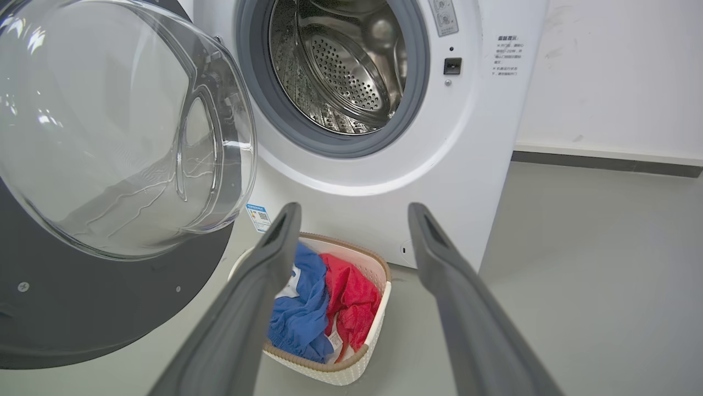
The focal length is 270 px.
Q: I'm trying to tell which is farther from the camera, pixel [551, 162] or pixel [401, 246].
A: Pixel [551, 162].
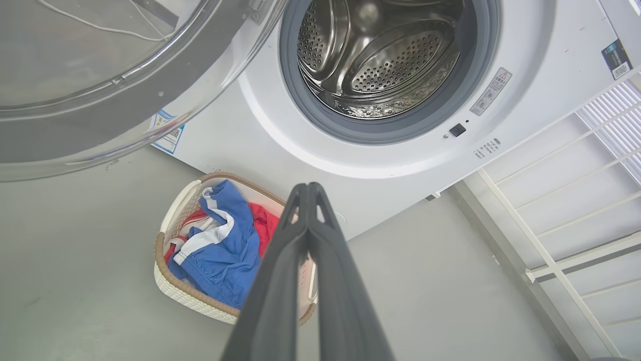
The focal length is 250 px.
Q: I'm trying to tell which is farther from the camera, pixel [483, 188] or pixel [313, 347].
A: Pixel [483, 188].
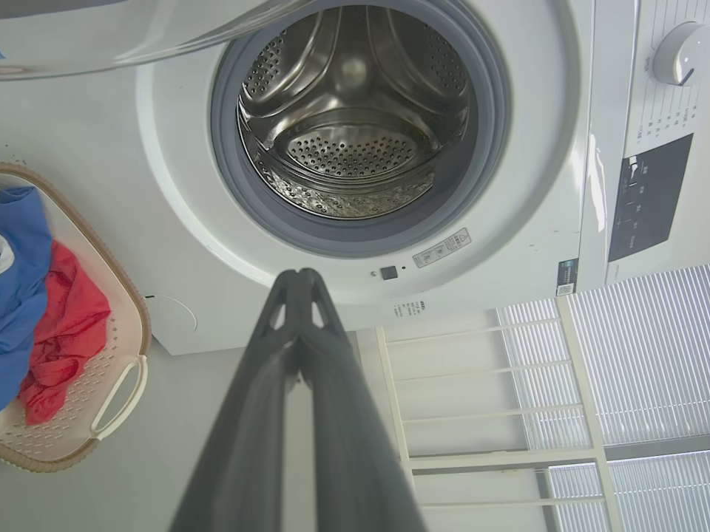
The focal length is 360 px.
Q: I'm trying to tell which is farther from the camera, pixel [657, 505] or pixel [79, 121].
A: Pixel [657, 505].
